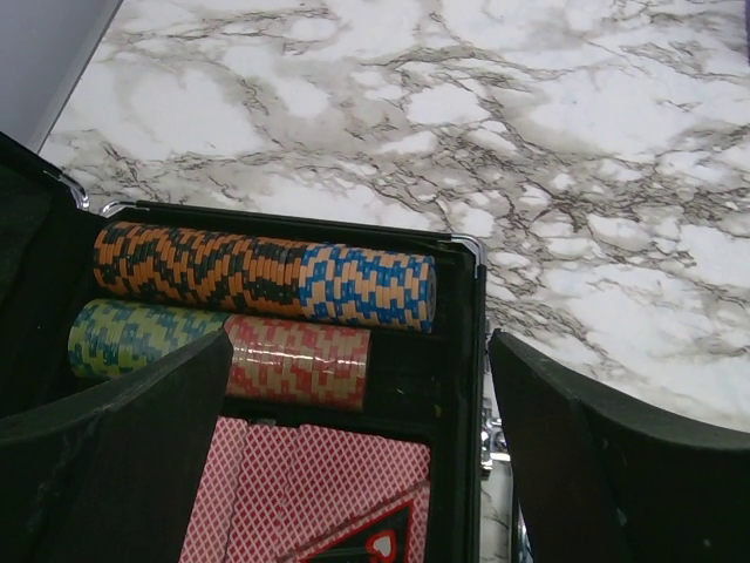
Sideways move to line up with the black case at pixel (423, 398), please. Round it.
Close to 3 cm to the right.
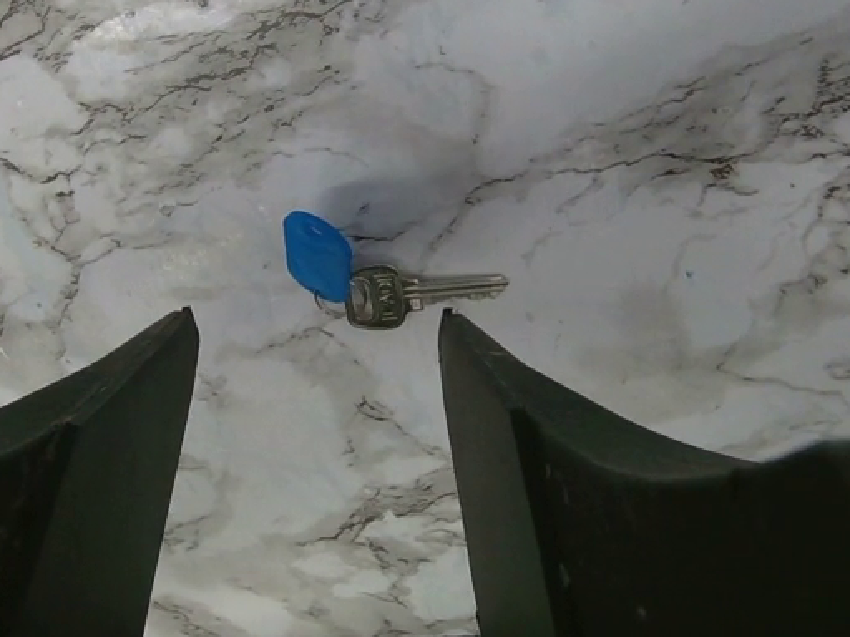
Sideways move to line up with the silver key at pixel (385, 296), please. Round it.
Close to 2 cm to the right.
